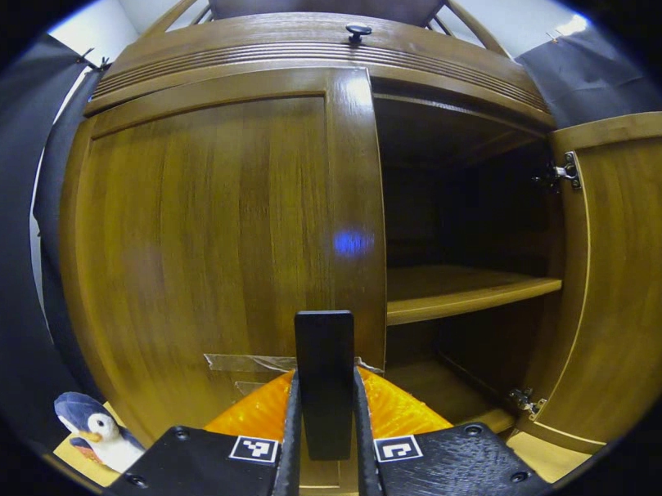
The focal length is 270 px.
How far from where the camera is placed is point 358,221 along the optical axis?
15.9cm

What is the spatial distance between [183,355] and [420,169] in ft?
1.73

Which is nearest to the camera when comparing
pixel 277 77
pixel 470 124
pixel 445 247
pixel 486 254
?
pixel 277 77

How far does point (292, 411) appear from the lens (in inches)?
3.71

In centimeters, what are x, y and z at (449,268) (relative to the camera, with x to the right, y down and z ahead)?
(20.4, 3.9, 41.8)

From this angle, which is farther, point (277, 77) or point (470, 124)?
point (470, 124)

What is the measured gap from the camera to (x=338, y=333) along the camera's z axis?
135 millimetres

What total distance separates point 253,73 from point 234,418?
0.778ft

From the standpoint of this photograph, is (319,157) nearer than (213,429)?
No

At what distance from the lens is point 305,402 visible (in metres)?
0.13

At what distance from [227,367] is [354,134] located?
0.20 metres

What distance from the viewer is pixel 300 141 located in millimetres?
154

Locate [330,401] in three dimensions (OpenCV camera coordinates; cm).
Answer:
(0.0, 10.2, 12.9)

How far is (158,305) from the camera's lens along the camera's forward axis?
0.15 metres

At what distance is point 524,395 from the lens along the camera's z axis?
244mm

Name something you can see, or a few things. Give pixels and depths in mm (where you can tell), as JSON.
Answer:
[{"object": "dark upright handle", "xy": [324, 343], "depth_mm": 135}, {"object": "dark knob", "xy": [358, 30]}, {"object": "shelf", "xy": [466, 286]}, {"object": "plush penguin", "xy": [97, 437]}]

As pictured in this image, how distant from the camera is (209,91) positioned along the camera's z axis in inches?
5.59

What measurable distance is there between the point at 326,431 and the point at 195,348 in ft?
0.36
